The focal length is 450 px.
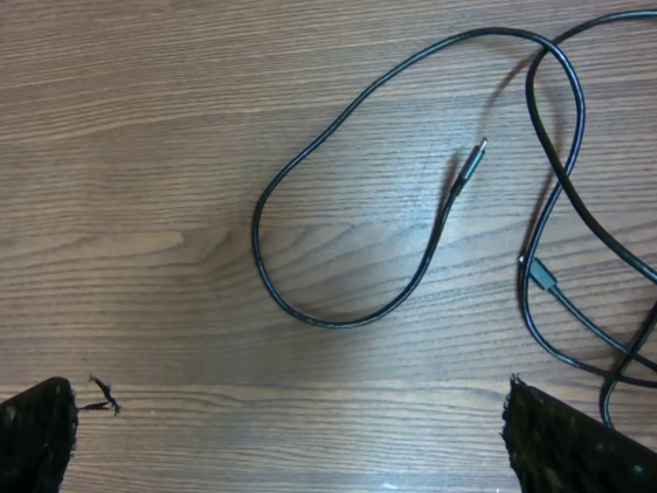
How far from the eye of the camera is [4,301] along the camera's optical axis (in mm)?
352

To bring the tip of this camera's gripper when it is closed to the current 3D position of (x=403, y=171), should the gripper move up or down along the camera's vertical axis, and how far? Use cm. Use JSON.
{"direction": "up", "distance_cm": 8.9}

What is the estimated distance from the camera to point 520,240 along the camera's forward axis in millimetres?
334

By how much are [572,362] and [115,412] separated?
356mm

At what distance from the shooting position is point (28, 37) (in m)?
0.34

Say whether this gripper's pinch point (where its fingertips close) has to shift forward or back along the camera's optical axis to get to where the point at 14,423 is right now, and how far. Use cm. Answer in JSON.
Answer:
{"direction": "back", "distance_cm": 2.4}

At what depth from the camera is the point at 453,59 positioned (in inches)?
13.01

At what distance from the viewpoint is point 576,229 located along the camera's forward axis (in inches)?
13.09

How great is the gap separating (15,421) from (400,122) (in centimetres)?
30.8

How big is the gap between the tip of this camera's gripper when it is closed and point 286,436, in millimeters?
278

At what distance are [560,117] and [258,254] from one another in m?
0.24

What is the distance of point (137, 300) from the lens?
34.7cm

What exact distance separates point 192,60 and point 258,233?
0.14 metres

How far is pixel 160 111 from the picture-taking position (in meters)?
0.34

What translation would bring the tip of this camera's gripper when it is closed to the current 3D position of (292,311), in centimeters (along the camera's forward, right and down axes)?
(24.6, -2.0, 1.6)

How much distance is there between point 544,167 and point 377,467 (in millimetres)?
256

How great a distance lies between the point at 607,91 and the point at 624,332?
0.17m

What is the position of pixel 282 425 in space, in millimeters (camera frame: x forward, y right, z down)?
(347, -36, 140)

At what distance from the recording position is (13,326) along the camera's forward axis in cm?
35.2

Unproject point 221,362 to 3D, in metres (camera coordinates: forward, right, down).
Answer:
(0.347, -0.085, 0.091)

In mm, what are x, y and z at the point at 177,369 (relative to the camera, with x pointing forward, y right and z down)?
(348, -121, 98)

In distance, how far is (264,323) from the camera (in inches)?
13.54
